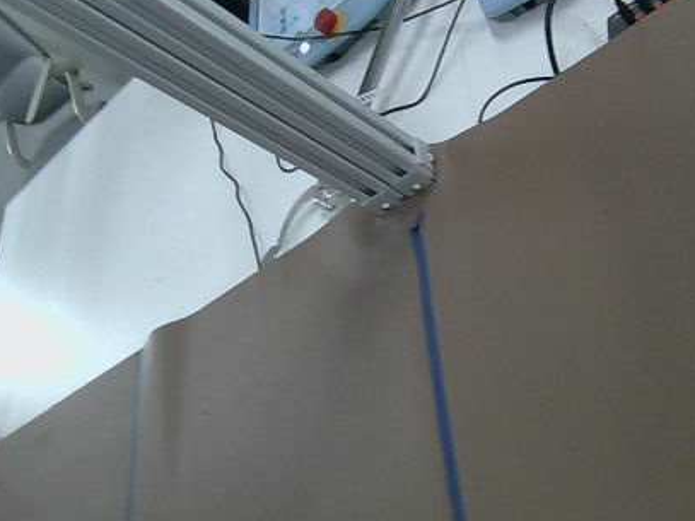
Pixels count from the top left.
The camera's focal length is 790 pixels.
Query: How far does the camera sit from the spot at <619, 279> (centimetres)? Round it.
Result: 46cm, roughly.
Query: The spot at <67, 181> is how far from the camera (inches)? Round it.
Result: 60in or so.
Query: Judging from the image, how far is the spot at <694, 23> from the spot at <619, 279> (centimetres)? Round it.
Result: 17cm or so.
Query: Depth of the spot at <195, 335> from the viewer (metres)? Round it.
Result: About 0.79m.
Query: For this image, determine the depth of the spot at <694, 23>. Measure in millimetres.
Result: 484mm or so.
